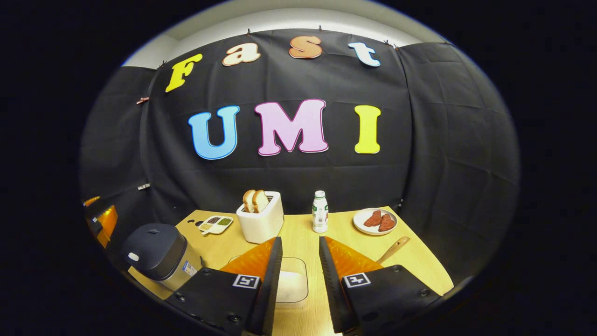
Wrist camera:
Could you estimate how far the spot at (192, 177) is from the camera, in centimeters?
It's 72.1 centimeters away.
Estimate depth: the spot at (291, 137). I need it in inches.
Maybe 29.5 inches.
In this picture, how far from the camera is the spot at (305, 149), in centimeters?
77.2 centimeters or so.
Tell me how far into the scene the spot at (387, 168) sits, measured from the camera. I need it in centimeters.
That's 85.3 centimeters.
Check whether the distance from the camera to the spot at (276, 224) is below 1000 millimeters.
Yes
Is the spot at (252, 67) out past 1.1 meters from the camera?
No
